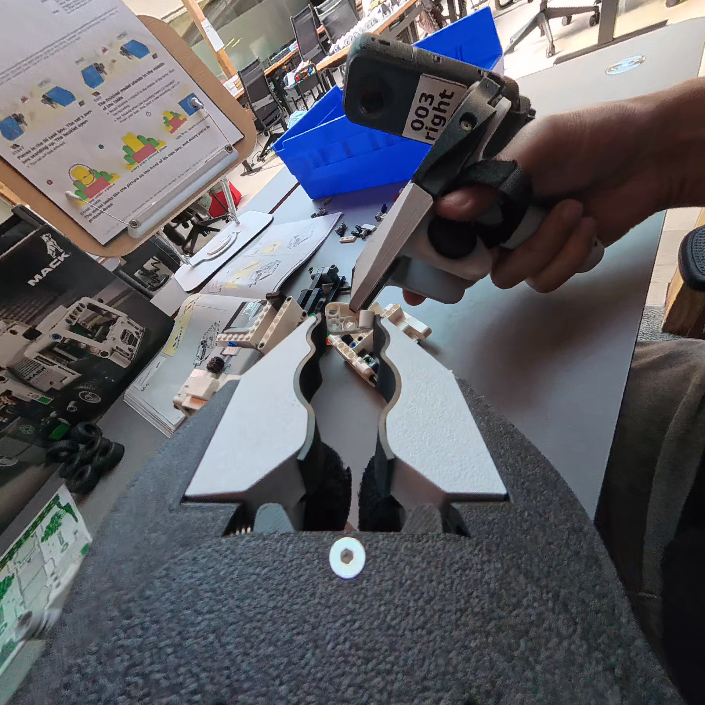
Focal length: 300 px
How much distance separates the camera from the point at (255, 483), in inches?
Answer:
2.6
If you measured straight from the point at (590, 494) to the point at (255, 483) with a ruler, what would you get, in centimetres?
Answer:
16.3
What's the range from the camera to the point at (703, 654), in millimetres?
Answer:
177
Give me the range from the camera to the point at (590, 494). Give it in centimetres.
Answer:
14.4
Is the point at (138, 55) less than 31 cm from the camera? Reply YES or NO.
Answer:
NO.
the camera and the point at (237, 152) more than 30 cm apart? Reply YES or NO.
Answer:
YES.
